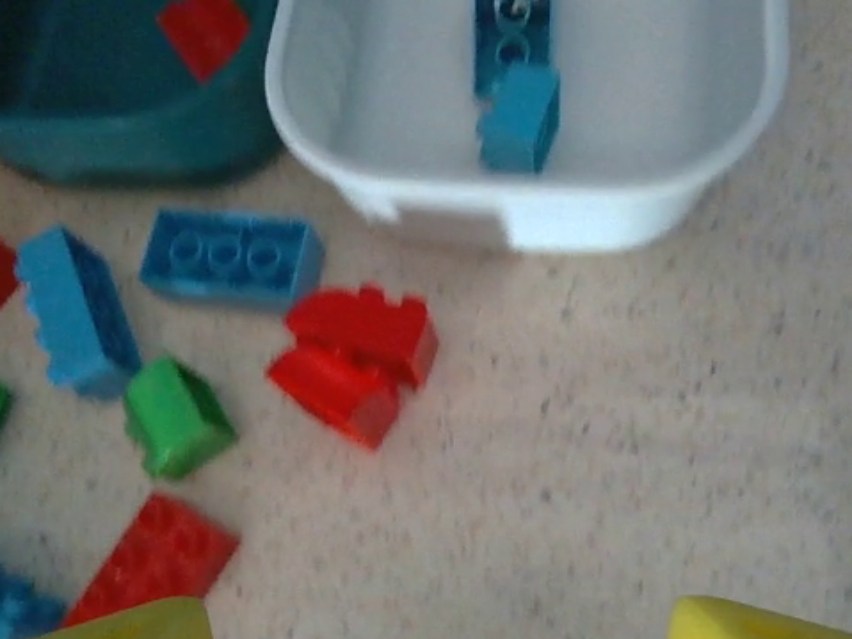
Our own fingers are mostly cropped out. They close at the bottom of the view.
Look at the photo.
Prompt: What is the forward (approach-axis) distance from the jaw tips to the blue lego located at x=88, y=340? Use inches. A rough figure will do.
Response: That'd be 6 in.

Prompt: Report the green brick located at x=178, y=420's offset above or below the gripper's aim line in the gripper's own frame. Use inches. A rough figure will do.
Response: Move the gripper 2 in down.

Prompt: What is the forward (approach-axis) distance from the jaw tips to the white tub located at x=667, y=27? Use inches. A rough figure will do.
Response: That'd be 10 in.

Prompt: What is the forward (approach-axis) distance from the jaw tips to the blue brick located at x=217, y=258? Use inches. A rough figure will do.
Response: That'd be 7 in.

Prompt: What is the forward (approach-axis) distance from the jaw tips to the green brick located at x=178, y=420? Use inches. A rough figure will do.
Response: That'd be 5 in.

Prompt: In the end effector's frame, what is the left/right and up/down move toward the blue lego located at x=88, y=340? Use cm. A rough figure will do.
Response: Go 12 cm to the left and 3 cm down.

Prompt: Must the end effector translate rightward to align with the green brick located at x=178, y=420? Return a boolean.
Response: False

